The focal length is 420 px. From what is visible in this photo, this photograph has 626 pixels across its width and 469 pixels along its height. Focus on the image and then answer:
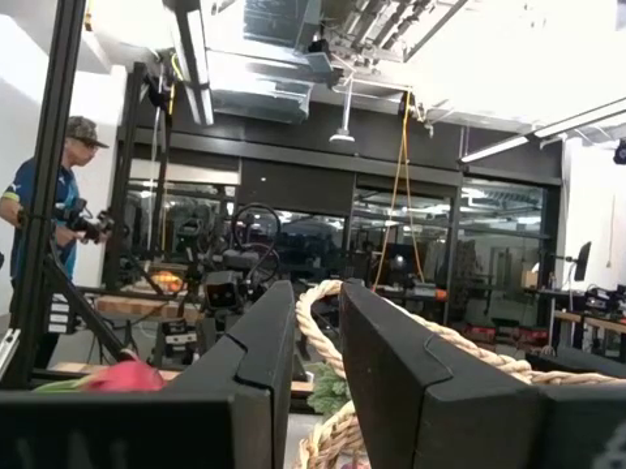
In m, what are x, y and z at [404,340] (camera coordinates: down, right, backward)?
(0.018, 0.016, -0.074)

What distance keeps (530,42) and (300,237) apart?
2598 mm

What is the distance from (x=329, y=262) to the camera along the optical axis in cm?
452.6

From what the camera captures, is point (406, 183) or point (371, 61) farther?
point (406, 183)

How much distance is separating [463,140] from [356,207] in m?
1.47

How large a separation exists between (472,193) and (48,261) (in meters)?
4.89

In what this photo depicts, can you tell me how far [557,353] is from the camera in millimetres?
3406

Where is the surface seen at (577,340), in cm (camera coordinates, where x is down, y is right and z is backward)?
(85.3, 211.5, -355.5)

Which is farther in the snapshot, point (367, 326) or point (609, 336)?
point (609, 336)

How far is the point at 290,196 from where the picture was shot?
447.1 centimetres

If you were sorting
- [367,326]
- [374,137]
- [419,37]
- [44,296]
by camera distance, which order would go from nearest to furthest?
[367,326], [44,296], [419,37], [374,137]

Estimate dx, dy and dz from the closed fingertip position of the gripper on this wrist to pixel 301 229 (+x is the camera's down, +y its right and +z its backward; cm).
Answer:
(-6.7, -12.6, -437.0)

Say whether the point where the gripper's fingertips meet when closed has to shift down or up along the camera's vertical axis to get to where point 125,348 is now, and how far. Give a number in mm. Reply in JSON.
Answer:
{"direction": "down", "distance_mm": 176}

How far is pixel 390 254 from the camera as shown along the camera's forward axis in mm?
4683

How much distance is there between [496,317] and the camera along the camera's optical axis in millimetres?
4986

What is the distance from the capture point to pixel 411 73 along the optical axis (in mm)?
3847

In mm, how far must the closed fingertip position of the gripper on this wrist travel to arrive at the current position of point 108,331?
705

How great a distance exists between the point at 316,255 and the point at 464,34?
2.40 meters

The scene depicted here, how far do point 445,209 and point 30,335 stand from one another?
4642 millimetres

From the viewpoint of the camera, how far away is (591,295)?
3627 mm

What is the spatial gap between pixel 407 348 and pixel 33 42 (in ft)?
14.59

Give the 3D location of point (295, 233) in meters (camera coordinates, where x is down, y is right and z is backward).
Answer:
(-0.008, -0.190, -4.463)

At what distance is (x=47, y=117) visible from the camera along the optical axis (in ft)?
2.25

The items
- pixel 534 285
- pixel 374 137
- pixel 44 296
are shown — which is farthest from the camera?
pixel 374 137

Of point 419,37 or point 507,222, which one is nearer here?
point 419,37

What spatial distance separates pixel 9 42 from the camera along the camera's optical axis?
10.588 ft

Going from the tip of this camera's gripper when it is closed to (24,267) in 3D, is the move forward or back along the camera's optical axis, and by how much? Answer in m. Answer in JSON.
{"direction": "forward", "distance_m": 0.566}
